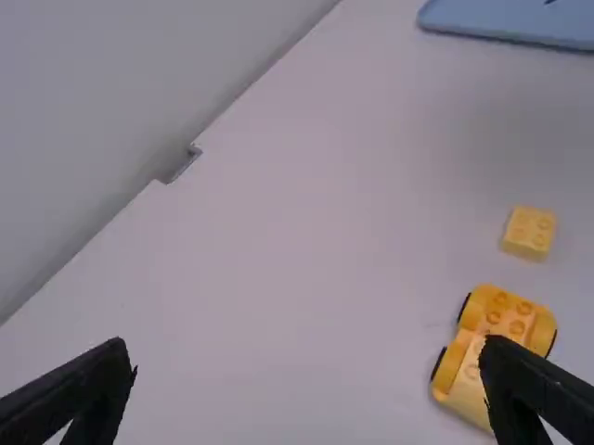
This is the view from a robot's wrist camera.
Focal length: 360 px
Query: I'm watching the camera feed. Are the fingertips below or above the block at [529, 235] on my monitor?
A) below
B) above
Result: A
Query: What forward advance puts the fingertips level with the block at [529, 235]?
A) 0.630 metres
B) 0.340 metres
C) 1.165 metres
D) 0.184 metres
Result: D
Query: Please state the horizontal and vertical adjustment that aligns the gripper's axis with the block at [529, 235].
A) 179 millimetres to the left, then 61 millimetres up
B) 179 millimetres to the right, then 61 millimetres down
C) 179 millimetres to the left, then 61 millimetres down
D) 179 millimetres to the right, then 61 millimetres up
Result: B
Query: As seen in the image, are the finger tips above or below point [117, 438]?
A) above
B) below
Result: A
